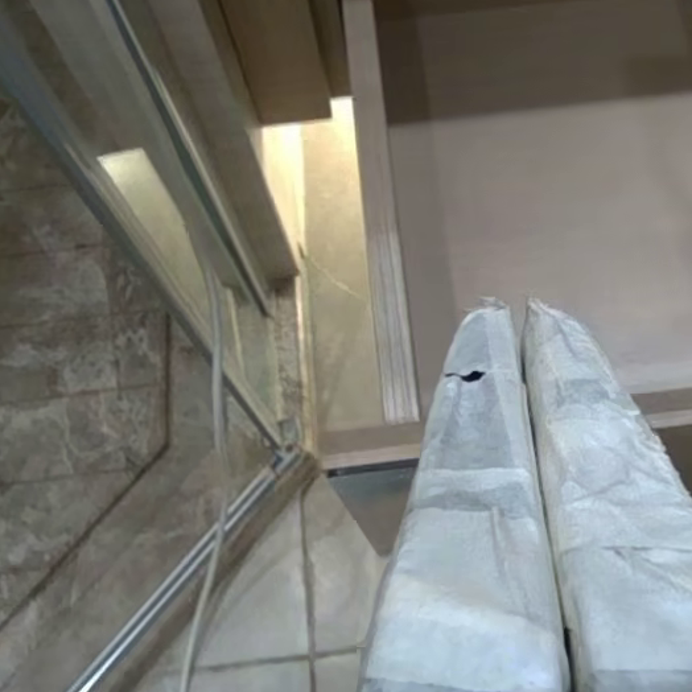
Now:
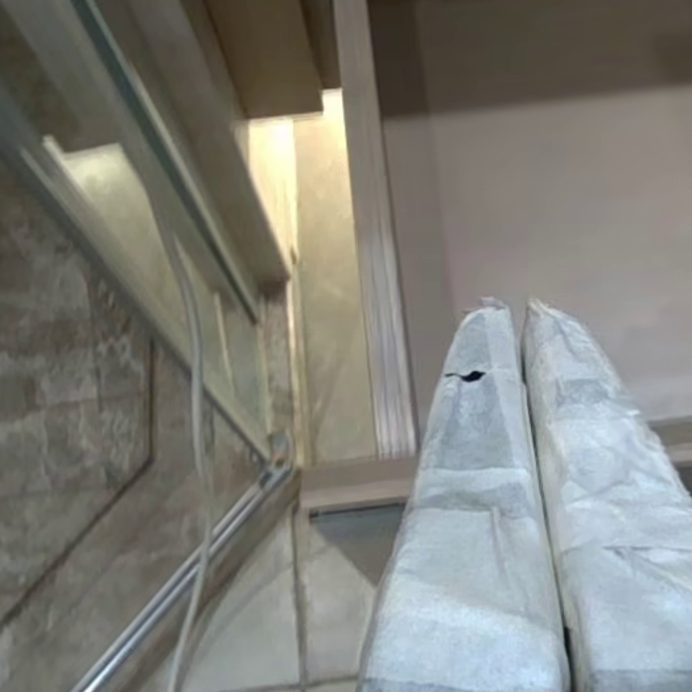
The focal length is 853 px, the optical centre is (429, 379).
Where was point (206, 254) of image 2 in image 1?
[223, 250]
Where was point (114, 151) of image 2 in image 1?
[138, 155]
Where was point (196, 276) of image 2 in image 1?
[214, 271]
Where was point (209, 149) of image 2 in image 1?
[227, 154]
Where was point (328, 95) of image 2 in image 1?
[337, 102]
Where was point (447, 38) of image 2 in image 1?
[447, 50]
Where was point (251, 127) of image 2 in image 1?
[265, 132]
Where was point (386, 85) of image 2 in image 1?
[392, 96]
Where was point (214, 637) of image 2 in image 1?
[228, 611]
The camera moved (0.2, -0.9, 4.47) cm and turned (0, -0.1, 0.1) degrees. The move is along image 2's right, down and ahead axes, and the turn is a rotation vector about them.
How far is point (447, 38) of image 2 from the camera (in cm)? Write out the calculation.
Match in image 1: (447, 50)
Lens distortion: small
Corrected for the turn = (447, 50) rotated by (0, 0.1, -0.1) degrees = (448, 50)
Disparity in y = 50 - 38 = 12 px
Pixels from centre = 50 - 379 = -329 px
Depth = (focal length * move down - pixels from centre * move ahead) / disparity = (853 * (-0.9) - (-329) * 4.47) / 12 = (-767.7 - (-1470.63)) / 12 = 702.93 / 12 = 58.6 cm
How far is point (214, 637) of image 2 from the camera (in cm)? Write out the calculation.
Match in image 1: (228, 611)
Lens distortion: small
Corrected for the turn = (228, 611) rotated by (0, 0.1, -0.1) degrees = (230, 611)
Disparity in y = 611 - 637 = -26 px
Pixels from centre = 611 - 379 = 232 px
Depth = (focal length * move down - pixels from centre * move ahead) / disparity = (853 * (-0.9) - 232 * 4.47) / (-26) = (-767.7 - 1037.04) / (-26) = -1804.74 / (-26) = 69.4 cm
